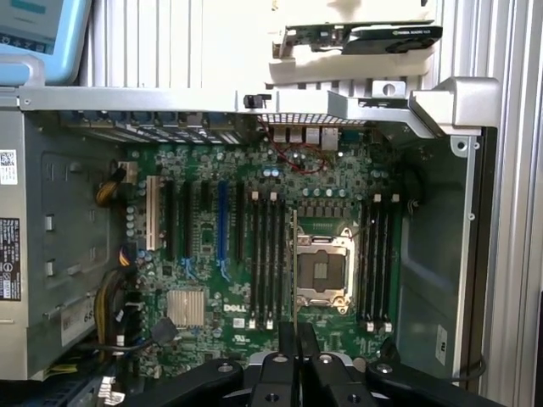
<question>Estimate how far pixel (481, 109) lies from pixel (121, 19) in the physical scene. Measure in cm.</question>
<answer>40.1 centimetres</answer>
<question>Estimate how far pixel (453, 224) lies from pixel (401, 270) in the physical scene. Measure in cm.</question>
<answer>14.1 centimetres</answer>
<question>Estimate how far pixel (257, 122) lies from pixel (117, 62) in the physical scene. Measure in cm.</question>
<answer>19.9 centimetres</answer>
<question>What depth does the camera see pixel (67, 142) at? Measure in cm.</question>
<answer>29.2 centimetres</answer>
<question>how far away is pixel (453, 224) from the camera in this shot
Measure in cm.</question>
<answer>25.9 centimetres</answer>
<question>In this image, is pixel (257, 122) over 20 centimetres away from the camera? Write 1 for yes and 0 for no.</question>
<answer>1</answer>
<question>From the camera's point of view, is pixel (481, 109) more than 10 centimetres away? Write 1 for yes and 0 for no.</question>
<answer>1</answer>
